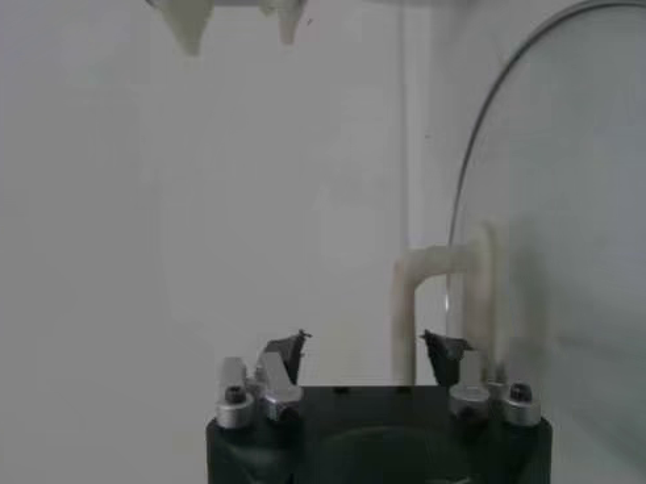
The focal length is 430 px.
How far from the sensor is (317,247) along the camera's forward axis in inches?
21.59

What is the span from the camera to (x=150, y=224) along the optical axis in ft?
1.70

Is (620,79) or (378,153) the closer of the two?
(620,79)

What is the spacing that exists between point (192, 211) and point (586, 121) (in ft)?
1.45

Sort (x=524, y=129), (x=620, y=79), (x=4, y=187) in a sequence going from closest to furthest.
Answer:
1. (x=620, y=79)
2. (x=524, y=129)
3. (x=4, y=187)

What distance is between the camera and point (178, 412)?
0.51 m

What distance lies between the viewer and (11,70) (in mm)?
515

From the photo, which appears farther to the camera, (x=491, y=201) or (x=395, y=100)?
(x=395, y=100)

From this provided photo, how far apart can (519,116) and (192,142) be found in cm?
40.4

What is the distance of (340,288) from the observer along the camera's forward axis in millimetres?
550

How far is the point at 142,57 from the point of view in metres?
0.53

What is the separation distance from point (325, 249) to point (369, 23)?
0.30m

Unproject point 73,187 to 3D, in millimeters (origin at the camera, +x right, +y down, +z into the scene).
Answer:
(-290, -63, 514)

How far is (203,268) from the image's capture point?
1.722 ft

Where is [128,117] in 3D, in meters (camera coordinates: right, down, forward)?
(-0.230, -0.147, 0.521)

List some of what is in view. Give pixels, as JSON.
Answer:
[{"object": "handle", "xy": [440, 270]}]

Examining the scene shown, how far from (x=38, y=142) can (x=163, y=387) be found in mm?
319

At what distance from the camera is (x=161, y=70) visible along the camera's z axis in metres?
0.53
